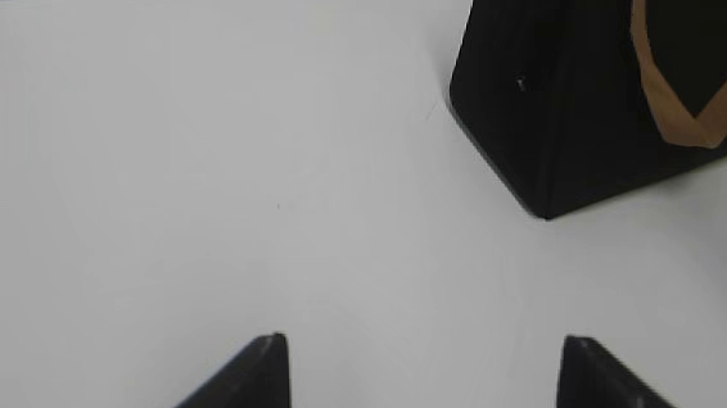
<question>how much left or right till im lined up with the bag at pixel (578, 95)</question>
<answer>Right by 103 millimetres</answer>
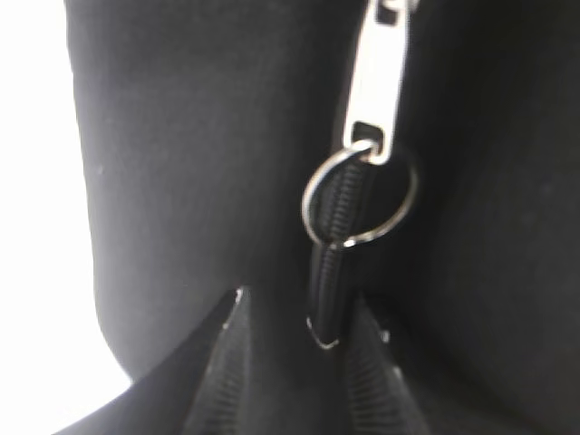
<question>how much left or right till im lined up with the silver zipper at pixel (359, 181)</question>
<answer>Right by 13 millimetres</answer>
